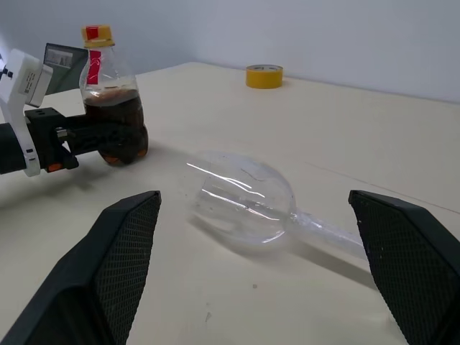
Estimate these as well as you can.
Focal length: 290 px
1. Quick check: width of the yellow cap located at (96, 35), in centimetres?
2.8 cm, roughly.
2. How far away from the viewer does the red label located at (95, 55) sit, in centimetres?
Roughly 31.1 cm.
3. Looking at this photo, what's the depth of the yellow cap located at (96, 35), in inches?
Its depth is about 11.7 in.
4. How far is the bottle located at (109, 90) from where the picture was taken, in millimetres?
328 mm from the camera.
